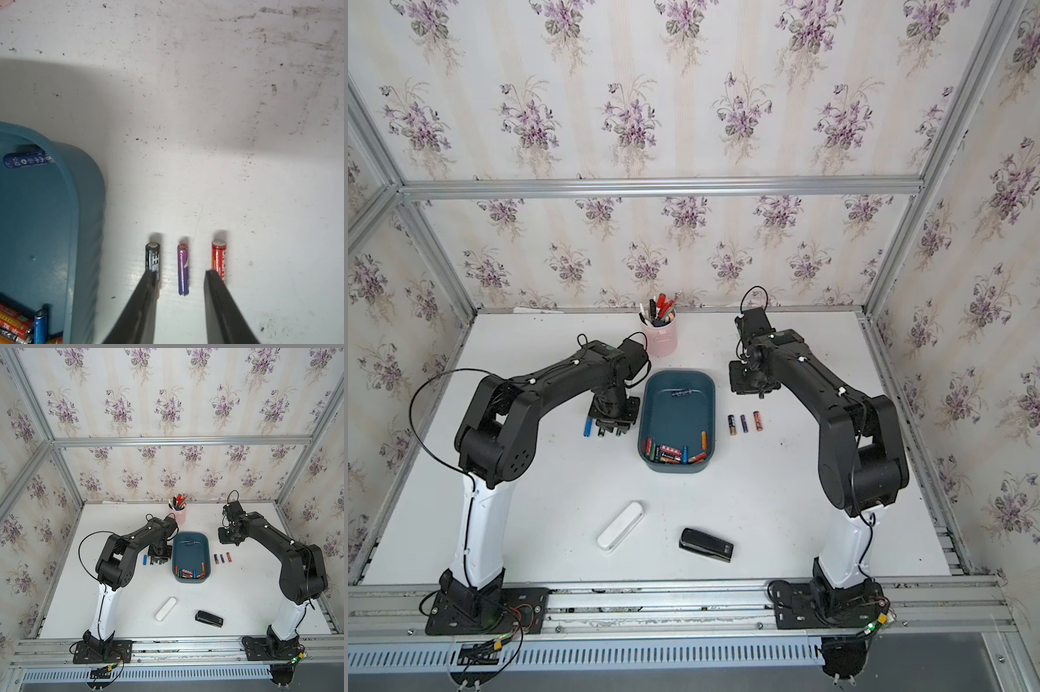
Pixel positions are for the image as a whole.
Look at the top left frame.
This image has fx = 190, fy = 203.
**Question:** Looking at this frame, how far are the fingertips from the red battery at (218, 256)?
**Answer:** Looks like 8.8 cm.

